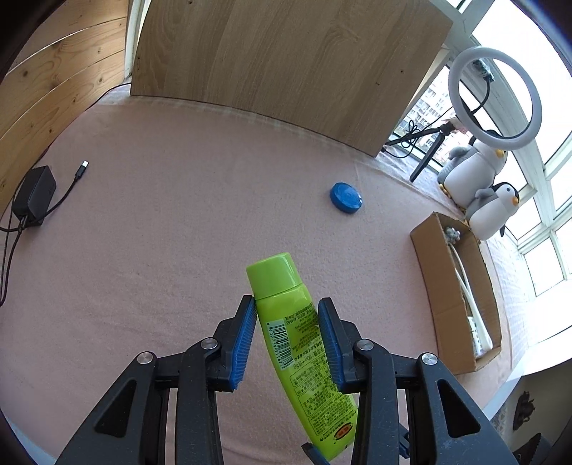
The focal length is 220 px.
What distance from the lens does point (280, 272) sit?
0.115m

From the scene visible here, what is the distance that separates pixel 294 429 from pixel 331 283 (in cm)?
15.7

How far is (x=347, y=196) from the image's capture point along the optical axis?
0.300 m

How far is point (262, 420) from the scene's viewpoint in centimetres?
14.3

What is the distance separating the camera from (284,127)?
36.3cm

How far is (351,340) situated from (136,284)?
0.180 meters

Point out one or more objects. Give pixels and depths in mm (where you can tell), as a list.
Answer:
- open cardboard box (425,258): 299 mm
- lime-green cream tube (286,322): 108 mm
- ring light (495,98)
- black charger (34,195)
- wooden board (286,64): 289 mm
- blue round lid (346,197): 298 mm

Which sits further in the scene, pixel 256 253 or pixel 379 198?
pixel 379 198

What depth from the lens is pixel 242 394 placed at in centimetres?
15.0

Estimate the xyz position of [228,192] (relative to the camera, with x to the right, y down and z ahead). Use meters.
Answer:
(-0.068, -0.060, 0.246)

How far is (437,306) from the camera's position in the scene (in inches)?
10.29

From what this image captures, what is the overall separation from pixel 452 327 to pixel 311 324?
0.257 metres

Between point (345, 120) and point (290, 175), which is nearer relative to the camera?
point (290, 175)

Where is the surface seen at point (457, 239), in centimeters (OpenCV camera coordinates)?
(32.4, -0.9, 32.6)

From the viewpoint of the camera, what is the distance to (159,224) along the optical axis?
19.6cm

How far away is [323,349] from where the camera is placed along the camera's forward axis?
0.368 feet

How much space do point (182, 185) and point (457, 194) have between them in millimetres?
705
